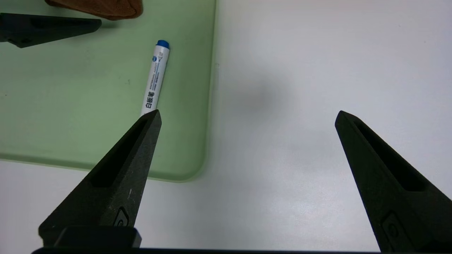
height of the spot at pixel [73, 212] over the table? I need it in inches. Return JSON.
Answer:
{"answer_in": 8.2}
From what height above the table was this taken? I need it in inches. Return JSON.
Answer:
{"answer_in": 10.4}
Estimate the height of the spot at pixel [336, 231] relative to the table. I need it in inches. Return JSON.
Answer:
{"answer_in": 0.0}
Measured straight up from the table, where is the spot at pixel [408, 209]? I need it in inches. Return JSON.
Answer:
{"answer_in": 7.5}
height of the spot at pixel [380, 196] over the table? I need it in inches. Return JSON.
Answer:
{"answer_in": 6.9}
